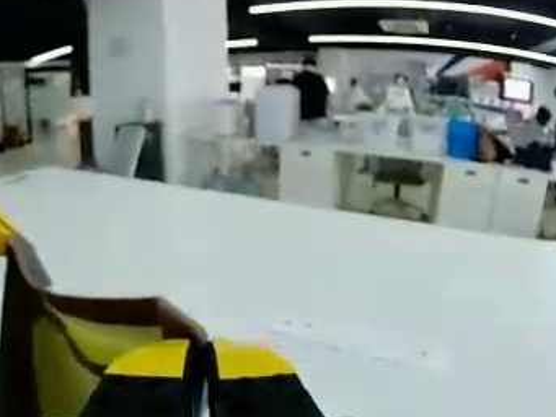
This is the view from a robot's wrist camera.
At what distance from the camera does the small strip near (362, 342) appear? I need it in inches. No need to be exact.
20
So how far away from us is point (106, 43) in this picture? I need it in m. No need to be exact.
2.77
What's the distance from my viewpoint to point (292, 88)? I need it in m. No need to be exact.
2.49
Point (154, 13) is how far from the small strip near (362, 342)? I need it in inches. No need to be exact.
118
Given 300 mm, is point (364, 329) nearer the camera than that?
nope
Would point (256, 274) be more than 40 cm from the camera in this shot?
yep
